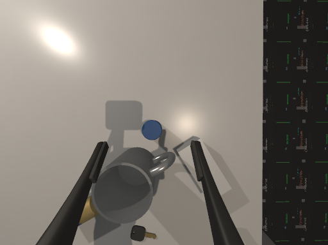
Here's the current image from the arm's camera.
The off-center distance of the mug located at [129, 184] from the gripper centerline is 5 centimetres to the left.
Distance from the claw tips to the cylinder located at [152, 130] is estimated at 9 centimetres.
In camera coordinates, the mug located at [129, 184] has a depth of 23 centimetres.
